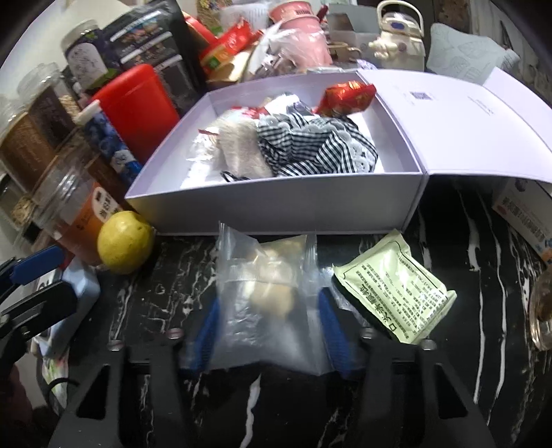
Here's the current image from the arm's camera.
- depth to the red wrapper at (x=348, y=97): 150 mm
- the spot at pixel (x=107, y=298) depth estimate: 169 mm
- camera range gap the spot at pixel (x=379, y=101) over the spot at pixel (x=144, y=379): 28 mm
